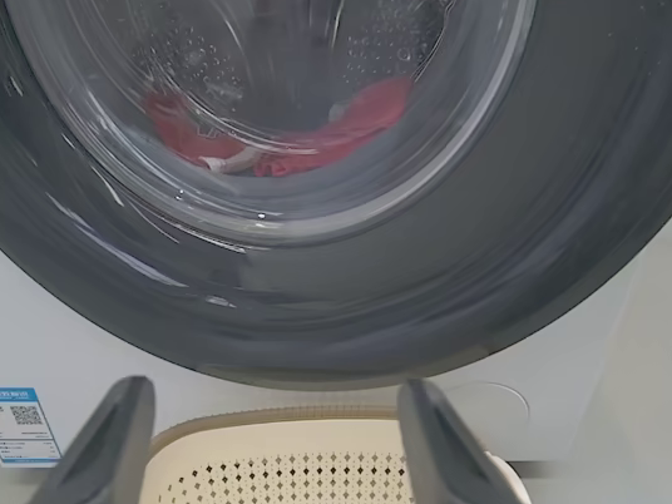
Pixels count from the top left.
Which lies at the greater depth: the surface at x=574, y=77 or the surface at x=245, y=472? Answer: The surface at x=245, y=472.
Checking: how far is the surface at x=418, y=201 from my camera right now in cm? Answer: 42.5 cm.
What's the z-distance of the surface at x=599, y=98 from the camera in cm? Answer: 38.8 cm.
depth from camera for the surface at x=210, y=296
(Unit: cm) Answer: 43.7 cm.
